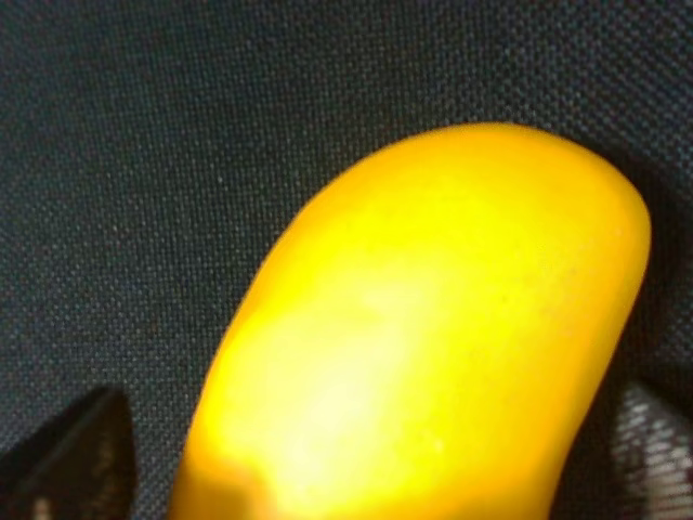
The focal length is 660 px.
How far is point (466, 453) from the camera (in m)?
0.09
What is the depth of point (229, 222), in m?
0.14
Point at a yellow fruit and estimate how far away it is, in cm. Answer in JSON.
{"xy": [419, 341], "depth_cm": 8.7}
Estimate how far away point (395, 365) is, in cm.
8.7
